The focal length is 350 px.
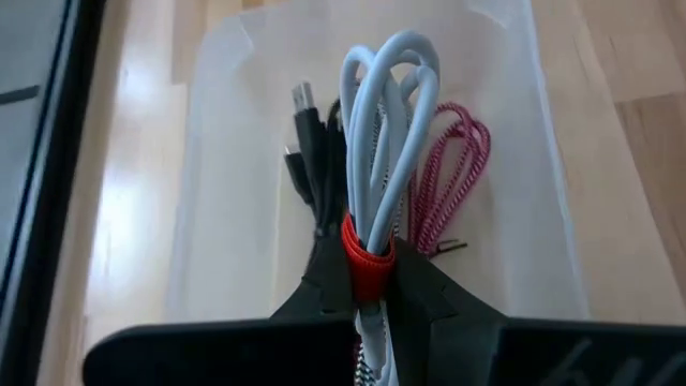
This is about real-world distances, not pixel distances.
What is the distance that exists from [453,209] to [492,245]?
0.02 meters

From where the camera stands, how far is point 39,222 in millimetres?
212

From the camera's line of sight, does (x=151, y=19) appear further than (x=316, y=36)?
Yes

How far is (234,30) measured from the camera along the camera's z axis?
23.9 cm

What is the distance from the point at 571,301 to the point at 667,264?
4.0 cm

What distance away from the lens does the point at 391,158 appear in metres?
0.08

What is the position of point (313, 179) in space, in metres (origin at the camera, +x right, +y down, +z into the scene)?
(-0.015, -0.007, 0.160)

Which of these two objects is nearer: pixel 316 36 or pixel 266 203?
pixel 266 203

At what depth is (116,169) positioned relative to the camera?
22.7 cm

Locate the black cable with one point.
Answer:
[313,161]

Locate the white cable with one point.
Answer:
(377, 204)

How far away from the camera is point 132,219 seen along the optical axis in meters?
0.21

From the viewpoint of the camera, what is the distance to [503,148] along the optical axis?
6.64 inches

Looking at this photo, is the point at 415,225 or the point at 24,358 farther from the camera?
the point at 24,358

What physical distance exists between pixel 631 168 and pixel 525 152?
0.146 ft

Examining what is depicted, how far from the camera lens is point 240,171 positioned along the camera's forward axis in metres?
0.20

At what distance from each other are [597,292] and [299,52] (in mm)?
202

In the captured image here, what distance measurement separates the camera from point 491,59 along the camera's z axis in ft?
0.61

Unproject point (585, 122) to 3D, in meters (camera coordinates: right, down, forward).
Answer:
(0.116, -0.035, 0.166)
